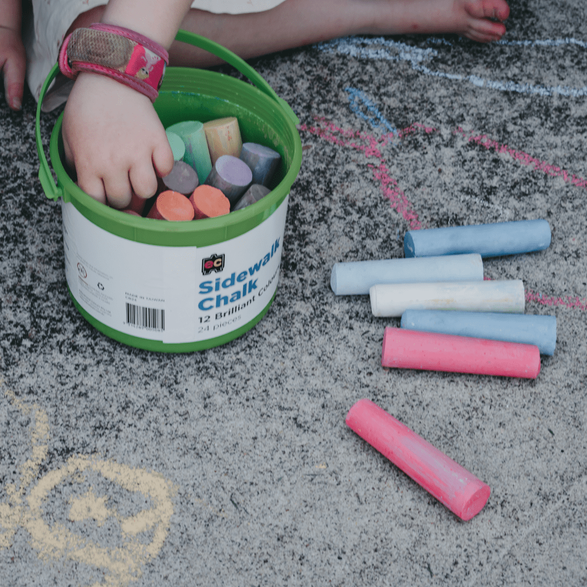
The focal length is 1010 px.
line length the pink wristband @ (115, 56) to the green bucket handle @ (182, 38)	0.087 m
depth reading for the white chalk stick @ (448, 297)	0.687 m
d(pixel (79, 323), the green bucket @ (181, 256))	0.121 m
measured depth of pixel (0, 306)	0.677 m
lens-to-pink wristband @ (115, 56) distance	0.585 m
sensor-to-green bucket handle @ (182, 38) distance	0.660 m
